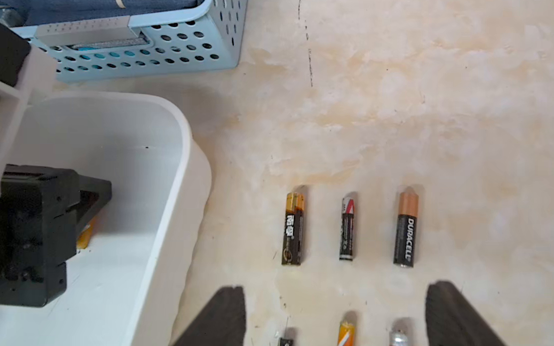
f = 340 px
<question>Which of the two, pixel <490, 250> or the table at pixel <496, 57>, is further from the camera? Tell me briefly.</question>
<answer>The table at pixel <496, 57> is the farther one.</answer>
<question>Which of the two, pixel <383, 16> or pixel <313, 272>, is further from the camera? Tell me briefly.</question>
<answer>Pixel <383, 16> is the farther one.</answer>
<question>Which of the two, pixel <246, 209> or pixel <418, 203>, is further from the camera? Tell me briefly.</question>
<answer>Pixel <246, 209> is the farther one.</answer>
